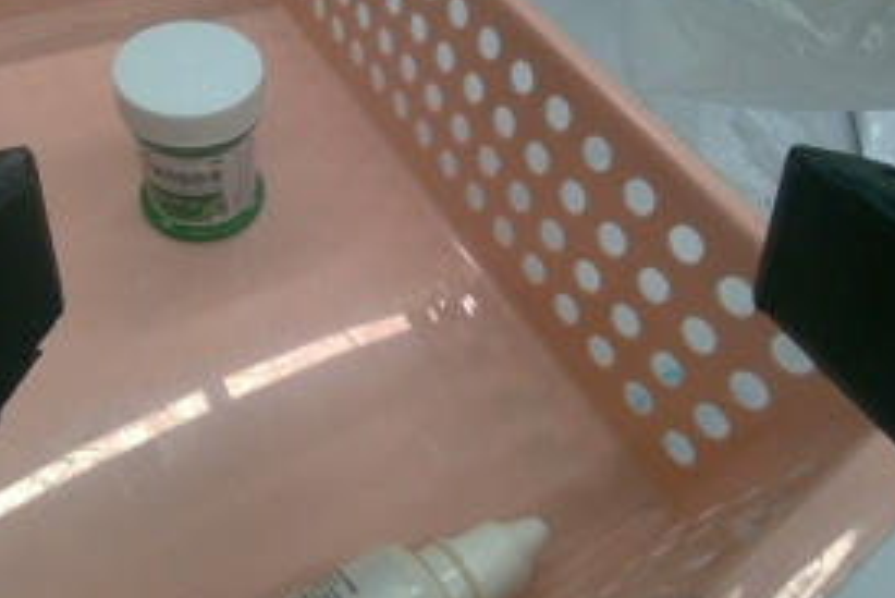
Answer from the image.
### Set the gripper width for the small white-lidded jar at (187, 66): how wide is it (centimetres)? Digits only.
3.2

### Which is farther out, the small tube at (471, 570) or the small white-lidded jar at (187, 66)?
small white-lidded jar

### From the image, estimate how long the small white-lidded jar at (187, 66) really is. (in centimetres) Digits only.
6.5

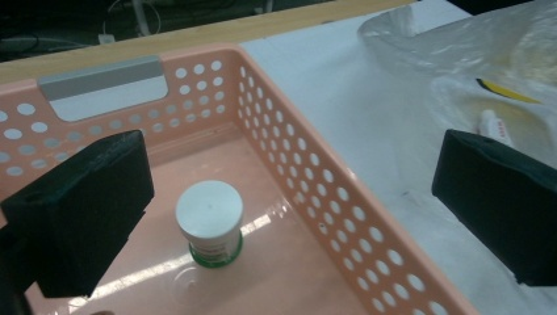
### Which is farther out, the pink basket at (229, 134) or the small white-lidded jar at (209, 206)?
pink basket

